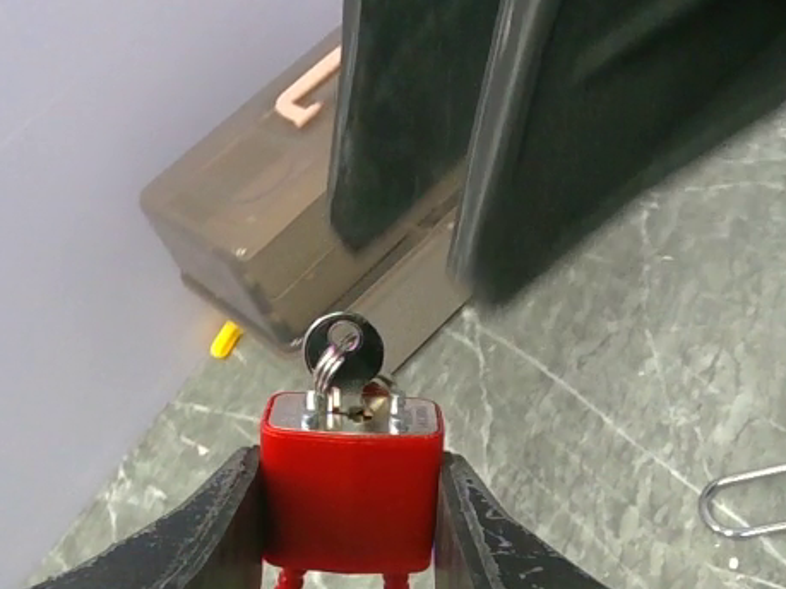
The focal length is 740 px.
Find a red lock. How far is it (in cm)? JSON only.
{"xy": [346, 463], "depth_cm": 13.1}
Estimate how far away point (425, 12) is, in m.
0.16
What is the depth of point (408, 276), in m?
0.65
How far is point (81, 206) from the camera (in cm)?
67.8
